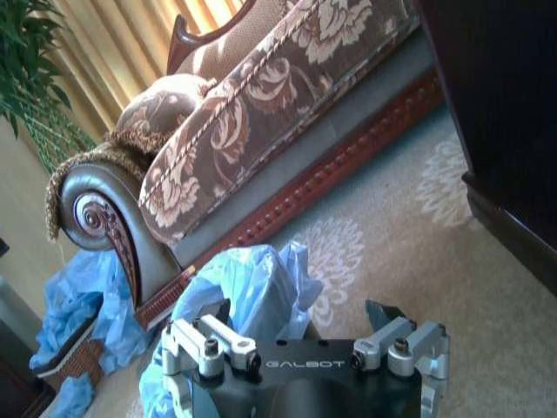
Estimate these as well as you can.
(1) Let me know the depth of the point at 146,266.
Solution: 105.5 cm
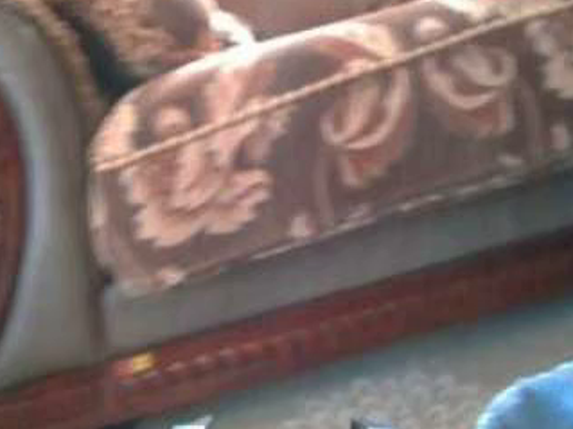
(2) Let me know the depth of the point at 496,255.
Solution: 99.6 cm
